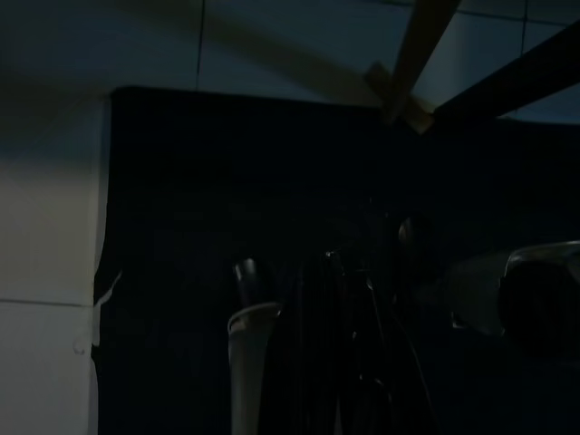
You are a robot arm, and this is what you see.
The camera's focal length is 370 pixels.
What is the distance between the camera and the surface at [158, 243]? Roughly is fine.
around 62 cm
So how far away from us is the surface at [246, 239] in this picture? Roughly is fine.
around 63 cm
How far is the surface at [137, 210] located from the surface at [93, 288]? Roughly is fine.
around 15 cm
How far is the surface at [475, 314] from where the picture was taken? Roughly is fine.
around 41 cm
What depth does the camera see the surface at [93, 288] at? Roughly is fine.
around 61 cm
